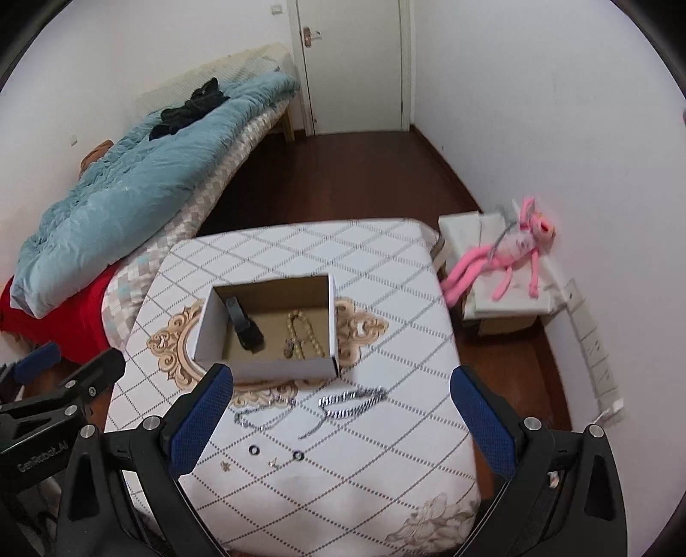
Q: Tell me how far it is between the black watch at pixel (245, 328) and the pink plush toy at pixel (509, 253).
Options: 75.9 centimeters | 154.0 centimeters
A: 75.9 centimeters
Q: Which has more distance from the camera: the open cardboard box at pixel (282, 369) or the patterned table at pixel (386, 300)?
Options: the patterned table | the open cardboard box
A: the patterned table
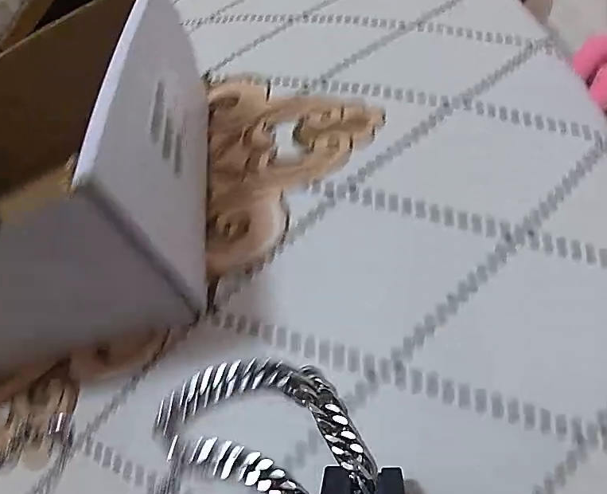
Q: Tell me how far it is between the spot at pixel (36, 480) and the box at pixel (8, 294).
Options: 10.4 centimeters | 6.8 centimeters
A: 6.8 centimeters
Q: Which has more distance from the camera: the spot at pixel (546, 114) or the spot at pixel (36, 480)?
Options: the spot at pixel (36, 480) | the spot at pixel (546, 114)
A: the spot at pixel (546, 114)
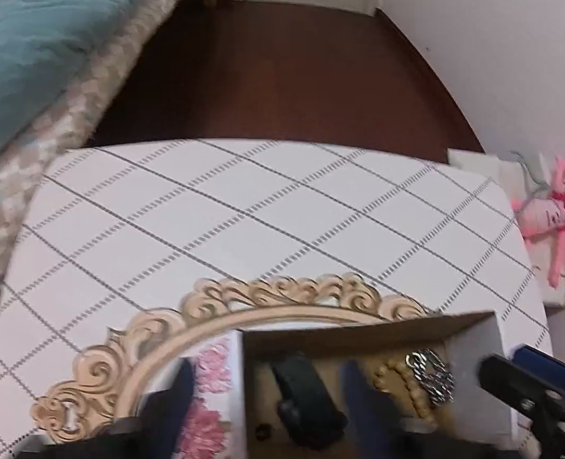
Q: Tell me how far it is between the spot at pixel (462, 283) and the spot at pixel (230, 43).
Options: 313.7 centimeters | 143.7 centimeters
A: 143.7 centimeters
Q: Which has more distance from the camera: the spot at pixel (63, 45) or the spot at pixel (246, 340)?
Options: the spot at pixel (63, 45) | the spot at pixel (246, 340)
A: the spot at pixel (63, 45)
